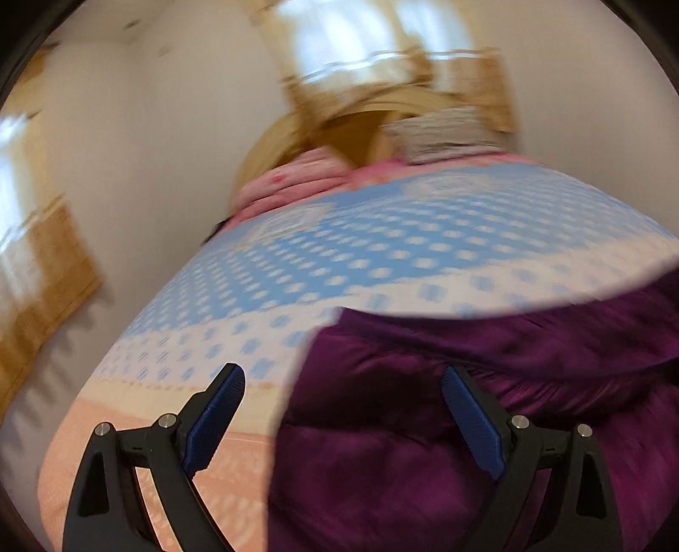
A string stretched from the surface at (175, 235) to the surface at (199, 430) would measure 220.2 cm.
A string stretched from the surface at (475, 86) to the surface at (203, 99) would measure 186.6 cm.
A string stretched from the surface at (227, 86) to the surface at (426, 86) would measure 132.1 cm.
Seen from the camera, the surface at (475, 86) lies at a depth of 110.9 cm.
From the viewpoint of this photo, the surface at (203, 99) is 131.2 cm away.
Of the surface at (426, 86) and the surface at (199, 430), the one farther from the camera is the surface at (426, 86).
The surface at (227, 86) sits 126.1 cm from the camera.
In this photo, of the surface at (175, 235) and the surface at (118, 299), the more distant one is the surface at (175, 235).
